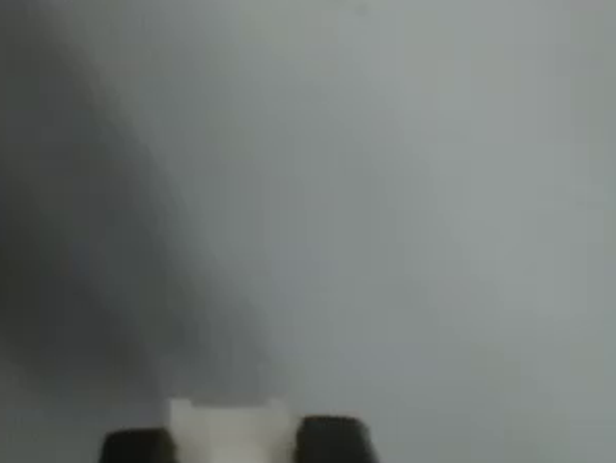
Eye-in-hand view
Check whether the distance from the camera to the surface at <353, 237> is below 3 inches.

No

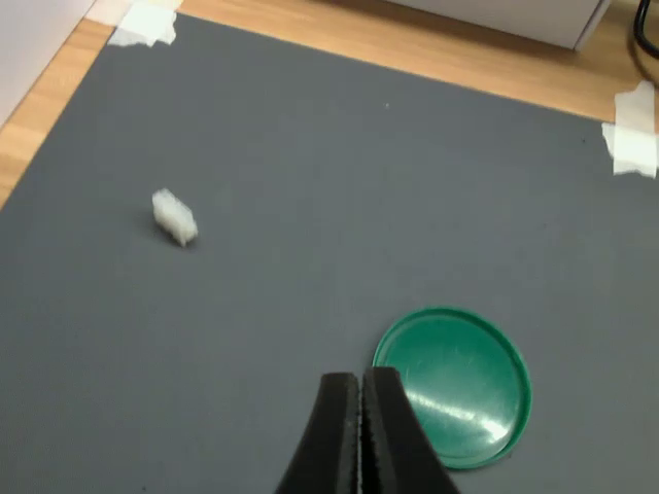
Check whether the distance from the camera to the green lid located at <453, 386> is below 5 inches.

No

